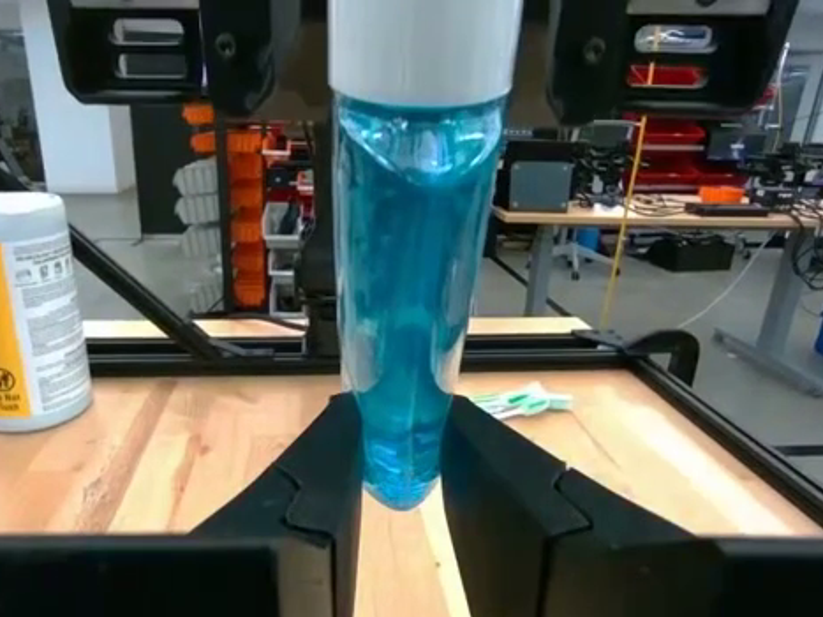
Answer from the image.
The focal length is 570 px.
Measured at the fingertips, my distance to the white cap @ (420, 52) is 7 centimetres.
Measured from the fingertips, the blue tube @ (416, 152) is 5 centimetres away.
